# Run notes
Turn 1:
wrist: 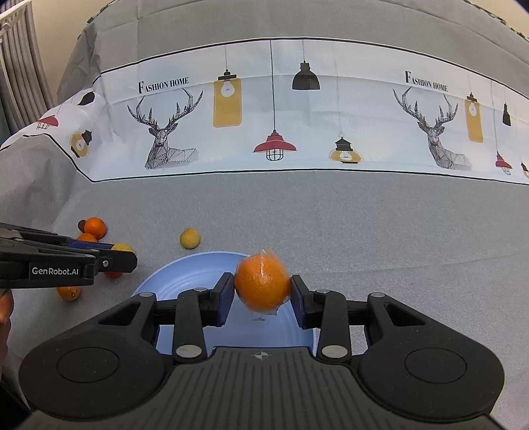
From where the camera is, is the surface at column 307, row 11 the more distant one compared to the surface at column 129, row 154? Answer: No.
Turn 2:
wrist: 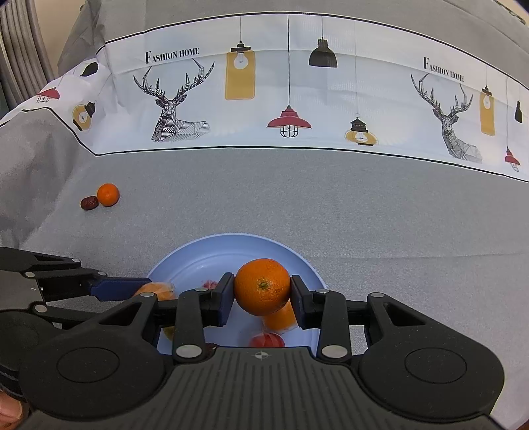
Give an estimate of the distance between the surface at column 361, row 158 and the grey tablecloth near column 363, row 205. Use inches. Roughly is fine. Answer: 4 inches.
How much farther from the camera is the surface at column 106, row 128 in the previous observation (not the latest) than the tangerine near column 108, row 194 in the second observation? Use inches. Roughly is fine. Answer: 7 inches.
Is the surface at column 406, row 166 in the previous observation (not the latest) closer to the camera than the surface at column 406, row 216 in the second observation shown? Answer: No.
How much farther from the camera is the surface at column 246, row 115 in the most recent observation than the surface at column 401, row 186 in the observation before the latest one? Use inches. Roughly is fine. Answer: 3 inches.
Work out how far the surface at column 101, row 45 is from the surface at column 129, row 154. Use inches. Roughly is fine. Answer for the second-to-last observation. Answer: 13 inches.
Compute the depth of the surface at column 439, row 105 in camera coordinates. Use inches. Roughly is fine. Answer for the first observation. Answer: 17 inches.
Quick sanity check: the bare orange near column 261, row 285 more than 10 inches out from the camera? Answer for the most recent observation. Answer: No.
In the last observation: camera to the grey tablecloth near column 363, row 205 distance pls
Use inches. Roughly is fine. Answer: 13 inches.
